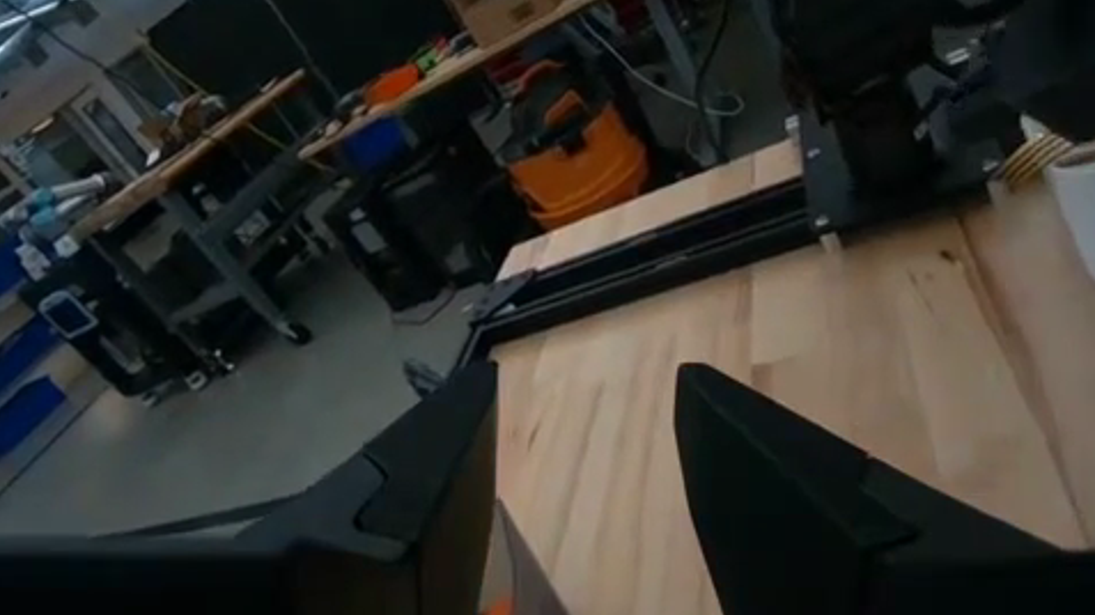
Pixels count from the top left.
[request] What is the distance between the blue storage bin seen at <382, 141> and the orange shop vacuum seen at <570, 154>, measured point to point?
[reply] 113.7 centimetres.
